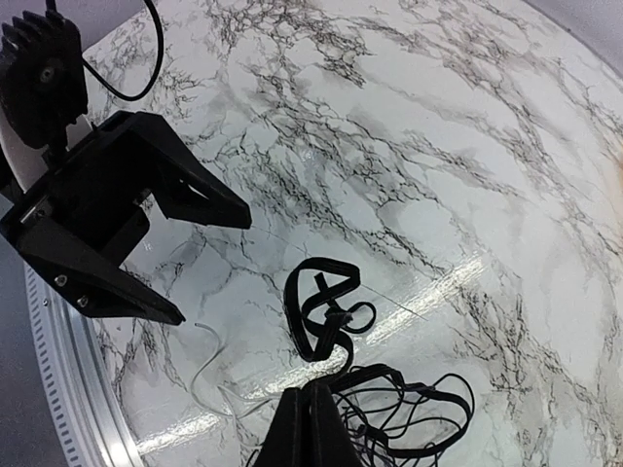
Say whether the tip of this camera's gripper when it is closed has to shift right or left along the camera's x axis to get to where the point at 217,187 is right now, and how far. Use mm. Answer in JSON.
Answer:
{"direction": "left", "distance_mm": 41}

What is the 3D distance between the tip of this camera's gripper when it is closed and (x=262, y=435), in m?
0.184

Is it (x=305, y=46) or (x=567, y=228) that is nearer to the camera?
(x=567, y=228)

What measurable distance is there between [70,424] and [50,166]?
31.6 cm

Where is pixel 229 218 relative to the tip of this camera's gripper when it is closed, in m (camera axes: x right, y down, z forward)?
(-0.038, -0.058, 0.069)

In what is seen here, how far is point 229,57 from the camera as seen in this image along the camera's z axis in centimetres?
40.4

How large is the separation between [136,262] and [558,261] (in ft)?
1.314

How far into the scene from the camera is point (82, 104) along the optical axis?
0.122 m

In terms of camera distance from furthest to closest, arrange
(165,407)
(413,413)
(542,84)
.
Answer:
1. (542,84)
2. (165,407)
3. (413,413)

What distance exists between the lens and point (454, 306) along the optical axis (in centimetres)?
23.9

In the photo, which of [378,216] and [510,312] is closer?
[510,312]

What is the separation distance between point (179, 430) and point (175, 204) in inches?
8.15

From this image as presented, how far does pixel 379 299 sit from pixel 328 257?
0.054 m

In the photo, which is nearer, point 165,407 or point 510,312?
point 510,312

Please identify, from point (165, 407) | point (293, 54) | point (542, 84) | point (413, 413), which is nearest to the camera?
point (413, 413)

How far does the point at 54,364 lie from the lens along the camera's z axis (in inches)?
12.03

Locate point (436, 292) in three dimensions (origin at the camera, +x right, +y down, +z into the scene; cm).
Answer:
(10.4, 4.8, 24.6)

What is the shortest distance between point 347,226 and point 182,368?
0.632 feet

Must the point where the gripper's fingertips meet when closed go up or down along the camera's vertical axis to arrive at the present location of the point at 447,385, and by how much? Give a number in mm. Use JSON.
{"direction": "down", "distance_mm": 64}

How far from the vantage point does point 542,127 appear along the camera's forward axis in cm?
27.0

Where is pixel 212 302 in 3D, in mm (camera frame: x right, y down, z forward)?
(-80, 63, 286)

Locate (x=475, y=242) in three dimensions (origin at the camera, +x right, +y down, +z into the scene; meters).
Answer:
(0.141, 0.009, 0.251)

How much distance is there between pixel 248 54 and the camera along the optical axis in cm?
39.7

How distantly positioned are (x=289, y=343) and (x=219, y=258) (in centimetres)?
10.1

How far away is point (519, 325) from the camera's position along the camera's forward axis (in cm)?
22.0

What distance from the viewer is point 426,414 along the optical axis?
0.215m

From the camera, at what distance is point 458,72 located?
1.031ft
